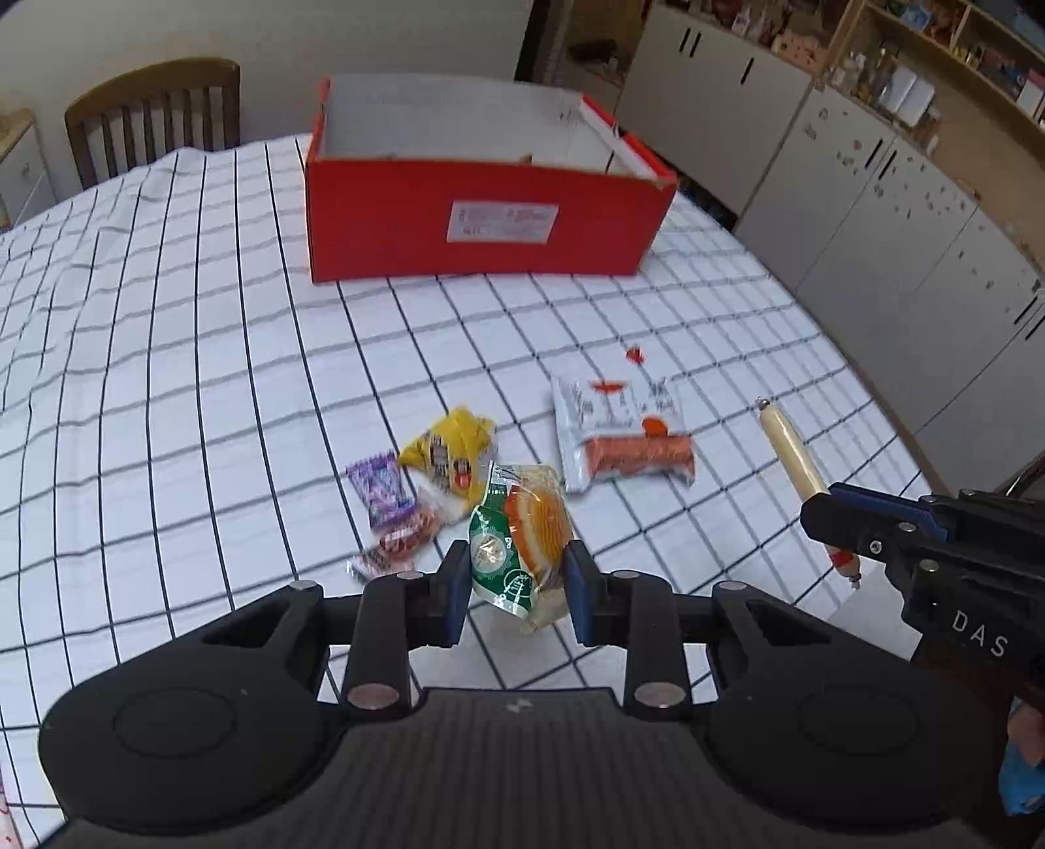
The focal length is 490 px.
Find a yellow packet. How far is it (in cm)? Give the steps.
Pixel: (451, 452)
Edge pixels: (436, 482), (478, 417)
Apparent span = sqrt((478 - 436)**2 + (482 - 417)**2) = 77 px
Actual span ~ 4.0 cm
Distance = focal length * actual span / apparent span = 490 * 4.0 / 77 = 25.5 cm
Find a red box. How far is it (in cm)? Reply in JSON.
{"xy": [426, 175], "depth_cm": 27.7}
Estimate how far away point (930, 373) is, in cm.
133.6
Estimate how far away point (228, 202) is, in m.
0.374
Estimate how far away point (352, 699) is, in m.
0.059
